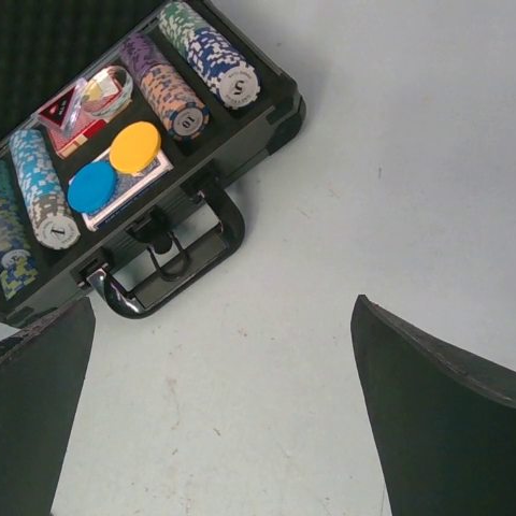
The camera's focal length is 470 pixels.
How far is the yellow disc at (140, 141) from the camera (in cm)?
40.5
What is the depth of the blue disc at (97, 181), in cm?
41.2
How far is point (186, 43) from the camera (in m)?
0.429
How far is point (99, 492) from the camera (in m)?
0.361
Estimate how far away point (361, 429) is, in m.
0.300
